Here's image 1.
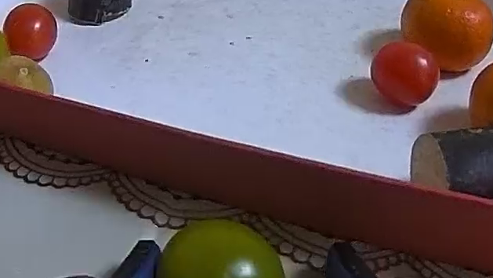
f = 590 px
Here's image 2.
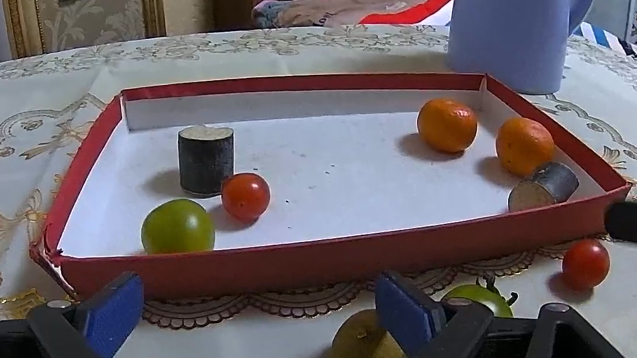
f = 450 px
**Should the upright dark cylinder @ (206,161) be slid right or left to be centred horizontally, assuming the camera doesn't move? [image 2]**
right

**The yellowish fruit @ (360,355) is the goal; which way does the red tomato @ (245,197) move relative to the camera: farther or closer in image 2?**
closer

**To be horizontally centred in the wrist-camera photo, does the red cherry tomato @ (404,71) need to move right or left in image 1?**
left

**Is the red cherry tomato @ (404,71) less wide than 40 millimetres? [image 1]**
yes

